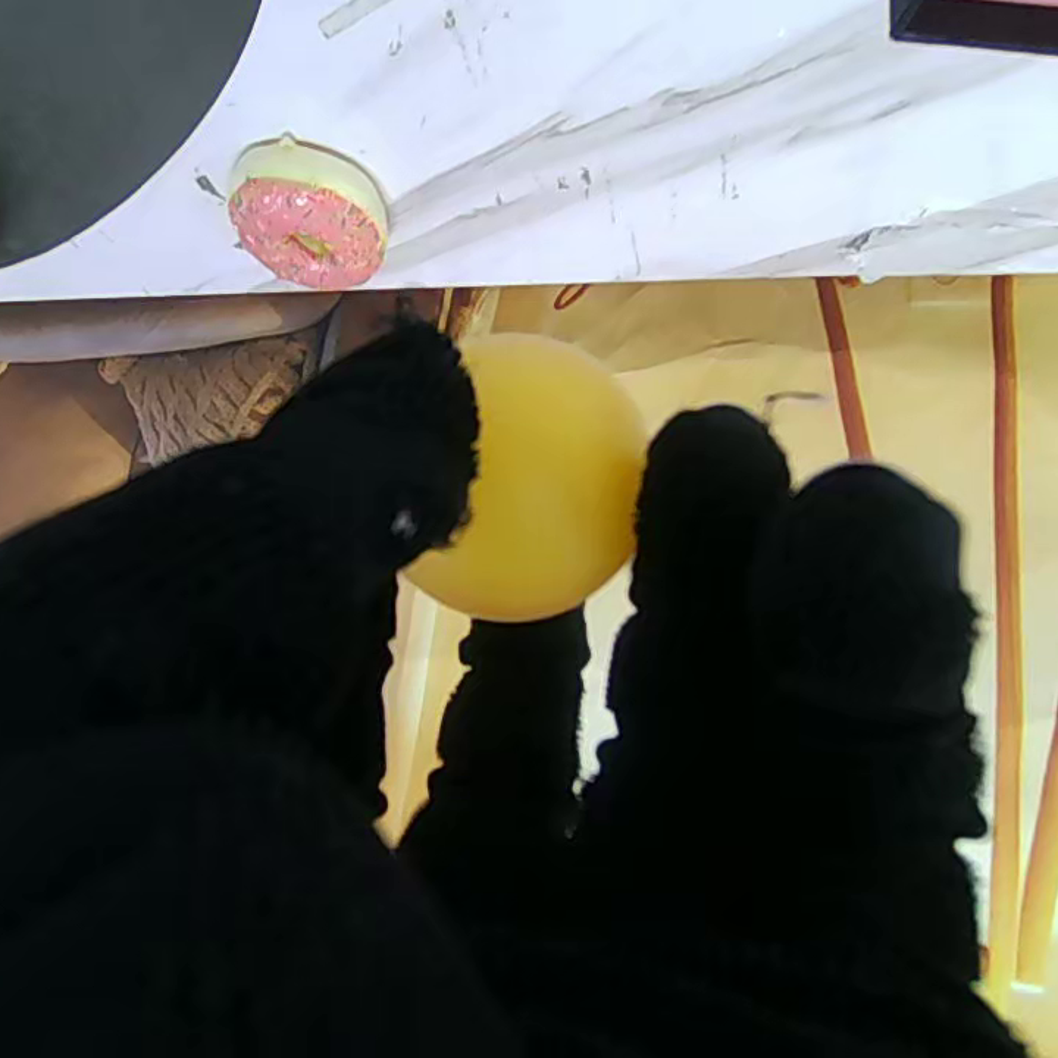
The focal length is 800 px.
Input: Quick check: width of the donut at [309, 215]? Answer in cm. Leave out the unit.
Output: 8.1
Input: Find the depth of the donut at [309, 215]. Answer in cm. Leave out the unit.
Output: 39.7
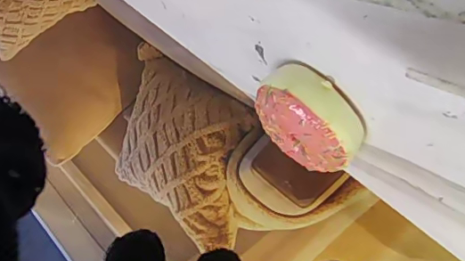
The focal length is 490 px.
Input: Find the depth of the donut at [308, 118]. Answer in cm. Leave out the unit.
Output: 30.6
